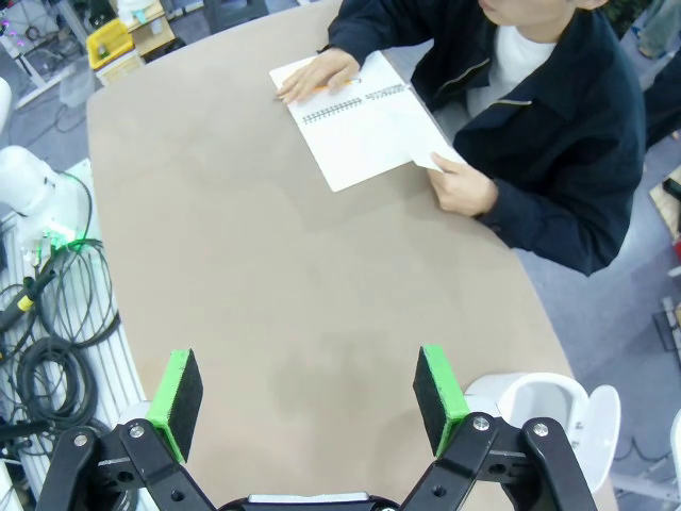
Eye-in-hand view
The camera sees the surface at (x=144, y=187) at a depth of 58 cm.
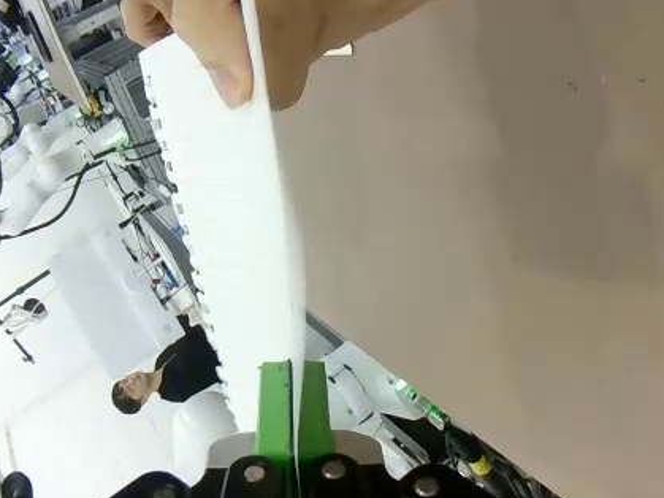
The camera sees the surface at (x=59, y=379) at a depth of 306 cm.
